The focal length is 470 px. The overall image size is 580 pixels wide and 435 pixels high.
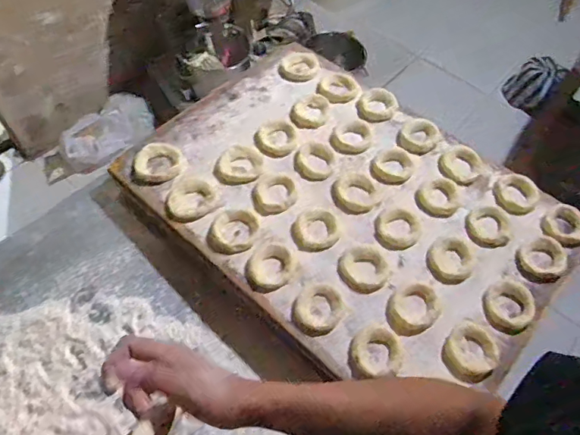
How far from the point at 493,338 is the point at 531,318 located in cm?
6.2

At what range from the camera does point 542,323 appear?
60.5 centimetres

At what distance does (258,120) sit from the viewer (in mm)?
776

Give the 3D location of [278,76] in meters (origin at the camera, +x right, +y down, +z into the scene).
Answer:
(-0.019, -0.246, 0.831)

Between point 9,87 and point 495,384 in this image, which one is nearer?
point 495,384

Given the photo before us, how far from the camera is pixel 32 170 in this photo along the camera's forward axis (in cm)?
191.7

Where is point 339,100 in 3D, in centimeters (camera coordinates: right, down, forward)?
(8.3, -19.5, 78.9)

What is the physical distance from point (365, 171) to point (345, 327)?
252mm

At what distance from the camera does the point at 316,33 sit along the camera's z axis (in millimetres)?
2175

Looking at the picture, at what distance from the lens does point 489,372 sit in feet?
1.812

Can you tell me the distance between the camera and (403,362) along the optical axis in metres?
0.561

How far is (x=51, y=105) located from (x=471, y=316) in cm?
186.5

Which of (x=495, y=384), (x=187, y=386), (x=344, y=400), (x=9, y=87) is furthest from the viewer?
(x=9, y=87)

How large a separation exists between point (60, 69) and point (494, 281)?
1.849 meters

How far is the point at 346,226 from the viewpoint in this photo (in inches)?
25.99

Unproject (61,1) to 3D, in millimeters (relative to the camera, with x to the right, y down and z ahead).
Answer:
(-849, -801, 1782)

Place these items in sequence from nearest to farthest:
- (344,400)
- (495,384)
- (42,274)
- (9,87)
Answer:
1. (344,400)
2. (495,384)
3. (42,274)
4. (9,87)

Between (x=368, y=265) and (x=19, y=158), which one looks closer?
(x=368, y=265)

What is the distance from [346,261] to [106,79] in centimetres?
165.2

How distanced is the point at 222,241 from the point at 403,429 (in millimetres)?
329

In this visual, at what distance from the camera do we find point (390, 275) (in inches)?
24.76

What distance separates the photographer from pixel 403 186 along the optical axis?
70.4cm

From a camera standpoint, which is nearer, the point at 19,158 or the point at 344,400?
the point at 344,400
